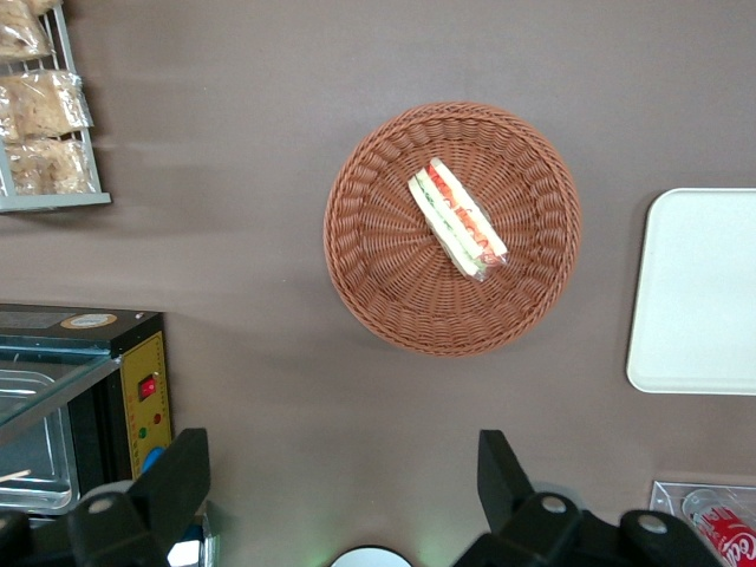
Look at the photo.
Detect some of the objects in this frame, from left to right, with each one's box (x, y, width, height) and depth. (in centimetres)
bagged bread: [0, 70, 92, 69]; 53.4 cm
gray wire rack: [0, 4, 111, 209]; 54.5 cm
metal baking tray: [0, 370, 79, 145]; 58.4 cm
black toaster oven: [0, 304, 172, 216]; 51.5 cm
bagged bread: [6, 139, 90, 56]; 54.2 cm
brown wicker basket: [324, 103, 257, 254]; 58.3 cm
wrapped sandwich: [409, 158, 99, 123]; 47.7 cm
white tray: [627, 188, 129, 207]; 58.9 cm
clear plastic container: [650, 481, 106, 86]; 58.9 cm
red soda can: [683, 489, 73, 78]; 55.6 cm

